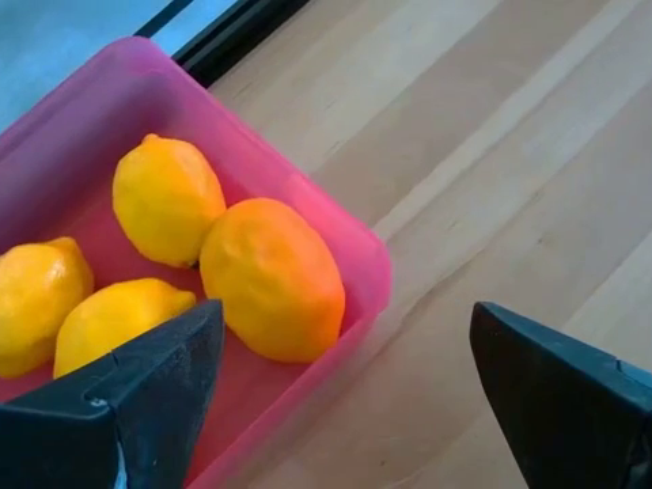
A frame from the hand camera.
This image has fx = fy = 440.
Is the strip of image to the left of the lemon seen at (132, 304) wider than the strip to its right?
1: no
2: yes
1
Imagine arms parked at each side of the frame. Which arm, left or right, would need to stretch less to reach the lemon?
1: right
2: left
2
